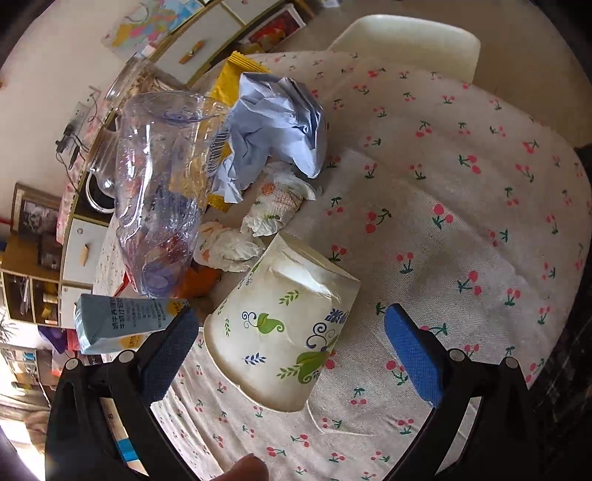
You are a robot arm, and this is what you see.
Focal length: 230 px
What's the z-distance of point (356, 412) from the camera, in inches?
That's 4.4 in.
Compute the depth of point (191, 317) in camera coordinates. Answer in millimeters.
That's 98 mm.
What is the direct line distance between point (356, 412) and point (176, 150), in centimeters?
roughly 17.8 cm
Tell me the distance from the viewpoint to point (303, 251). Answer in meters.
Roughly 0.113 m from the viewpoint.
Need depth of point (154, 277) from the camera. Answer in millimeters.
I'd estimate 141 mm.
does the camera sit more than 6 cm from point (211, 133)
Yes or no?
Yes.
